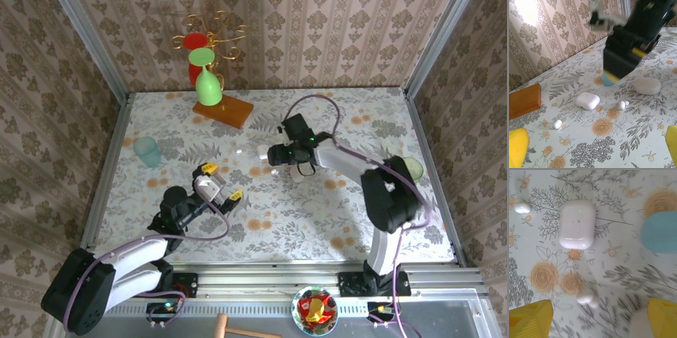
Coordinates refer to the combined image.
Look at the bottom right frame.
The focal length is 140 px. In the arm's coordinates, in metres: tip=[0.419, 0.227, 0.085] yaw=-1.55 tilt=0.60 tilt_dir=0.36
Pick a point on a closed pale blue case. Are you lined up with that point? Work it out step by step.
Closed pale blue case: at (673, 231)
Where the gripper would land if lowered vertically: (612, 290)
Offset right in the image ≈ 0.064 m
Offset up in the image ≈ 0.061 m
Image right, in the arm's axes = (cos(yaw), sin(yaw)) = (cos(-1.55), sin(-1.55)) = (0.021, -1.000)
Image up, in the arm's axes = (-sin(yaw), cos(yaw)) = (1.000, 0.021)
Move = offset right * image right + offset up * image up = 0.064 * (0.021, -1.000) + 0.061 * (1.000, 0.021) = (0.062, -0.063) m
Goal = tip + move = (0.419, 0.227) + (0.062, -0.063) = (0.481, 0.164) m
Distance to move = sqrt(0.062^2 + (-0.063)^2) = 0.088 m
Lined up (within 0.02 m)? 0.088 >= 0.02, so no
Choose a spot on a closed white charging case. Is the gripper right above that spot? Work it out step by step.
Closed white charging case: at (577, 224)
Where the gripper would land if lowered vertically: (612, 290)
Offset right in the image ≈ -0.035 m
Offset up in the image ≈ 0.077 m
Image right, in the arm's axes = (cos(yaw), sin(yaw)) = (cos(-1.55), sin(-1.55)) = (0.021, -1.000)
Image up, in the arm's axes = (-sin(yaw), cos(yaw)) = (1.000, 0.021)
Move = offset right * image right + offset up * image up = -0.035 * (0.021, -1.000) + 0.077 * (1.000, 0.021) = (0.076, 0.037) m
Goal = tip + move = (0.419, 0.227) + (0.076, 0.037) = (0.495, 0.264) m
Distance to move = sqrt(0.076^2 + 0.037^2) = 0.085 m
Lined up (within 0.02 m)? 0.085 >= 0.02, so no
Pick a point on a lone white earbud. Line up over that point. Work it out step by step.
Lone white earbud: at (522, 207)
Where the gripper would land if lowered vertically: (612, 290)
Offset right in the image ≈ -0.120 m
Offset up in the image ≈ 0.112 m
Image right, in the arm's axes = (cos(yaw), sin(yaw)) = (cos(-1.55), sin(-1.55)) = (0.021, -1.000)
Image up, in the arm's axes = (-sin(yaw), cos(yaw)) = (1.000, 0.021)
Move = offset right * image right + offset up * image up = -0.120 * (0.021, -1.000) + 0.112 * (1.000, 0.021) = (0.109, 0.122) m
Goal = tip + move = (0.419, 0.227) + (0.109, 0.122) = (0.528, 0.349) m
Distance to move = sqrt(0.109^2 + 0.122^2) = 0.164 m
Lined up before the move (within 0.02 m)? 0.164 >= 0.02, so no
